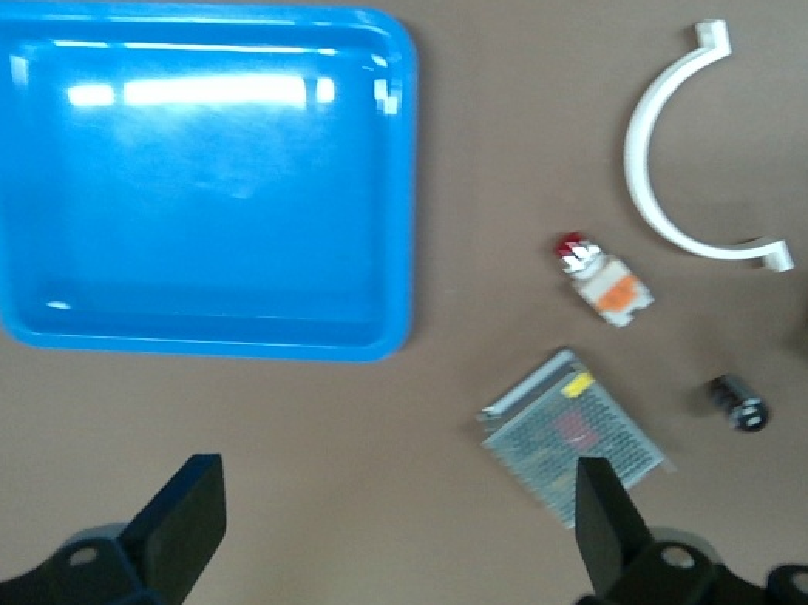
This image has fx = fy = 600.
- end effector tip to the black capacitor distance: 40.0cm
